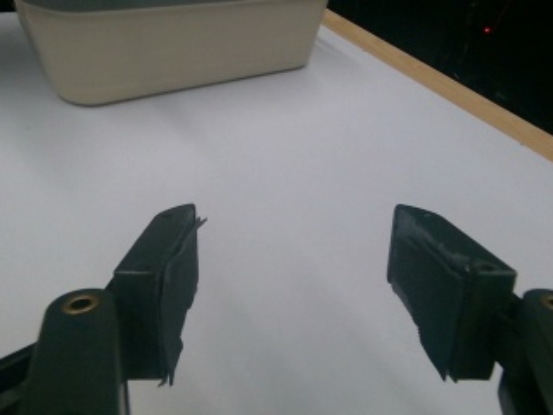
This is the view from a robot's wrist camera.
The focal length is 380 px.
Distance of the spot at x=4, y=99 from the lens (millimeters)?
274 mm
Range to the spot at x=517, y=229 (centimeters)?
27.3 cm
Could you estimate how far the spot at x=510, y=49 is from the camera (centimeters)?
169.7 cm
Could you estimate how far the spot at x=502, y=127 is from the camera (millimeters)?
415 mm
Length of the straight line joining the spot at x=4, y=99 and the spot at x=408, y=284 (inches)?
12.4 in
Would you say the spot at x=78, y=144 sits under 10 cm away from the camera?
nope
